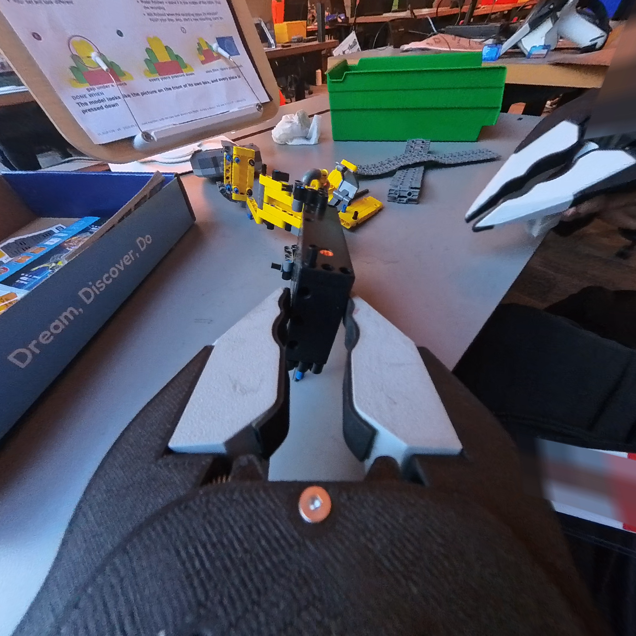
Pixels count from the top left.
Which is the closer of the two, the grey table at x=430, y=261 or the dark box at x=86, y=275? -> Closer: the dark box
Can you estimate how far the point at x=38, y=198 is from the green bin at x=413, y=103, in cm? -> Around 57.2 cm.
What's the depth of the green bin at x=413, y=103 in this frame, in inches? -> I'd say 18.0 in.
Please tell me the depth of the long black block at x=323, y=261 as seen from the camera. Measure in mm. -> It's 122 mm away.
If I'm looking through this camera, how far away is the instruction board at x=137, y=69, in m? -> 0.339 m.
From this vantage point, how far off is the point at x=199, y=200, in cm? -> The camera is 38.0 cm from the point at x=199, y=200.
